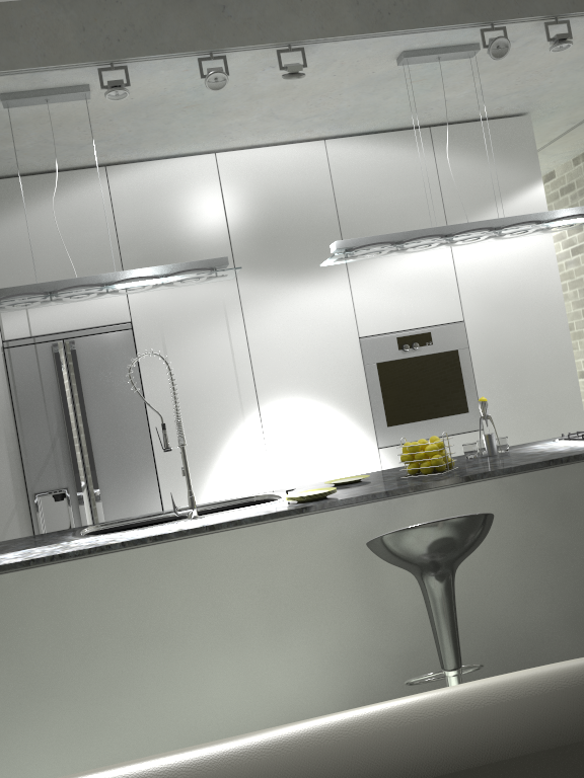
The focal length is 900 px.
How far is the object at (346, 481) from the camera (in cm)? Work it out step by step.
Endpoints: (326, 483), (368, 476)
True size ≈ 19.7 cm
Size in pixels = √((368 - 326)² + (483 - 476)²) = 43 px
Distance from the camera = focal length × true size / size in pixels = 900 × 19.7 / 43 = 412.3 cm
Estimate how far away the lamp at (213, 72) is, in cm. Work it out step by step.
Endpoints: (211, 53), (212, 90)
True size ≈ 16.4 cm
Size in pixels = √((212 - 211)² + (90 - 53)²) = 37 px
Distance from the camera = focal length × true size / size in pixels = 900 × 16.4 / 37 = 398.9 cm
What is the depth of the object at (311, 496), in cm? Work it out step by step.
Endpoints: (286, 499), (335, 491)
True size ≈ 20.8 cm
Size in pixels = √((335 - 286)² + (499 - 491)²) = 50 px
Distance from the camera = focal length × true size / size in pixels = 900 × 20.8 / 50 = 374.4 cm
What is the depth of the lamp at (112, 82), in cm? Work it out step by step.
Endpoints: (114, 65), (114, 100)
True size ≈ 15.7 cm
Size in pixels = 100 - 65 = 35 px
Distance from the camera = focal length × true size / size in pixels = 900 × 15.7 / 35 = 403.7 cm
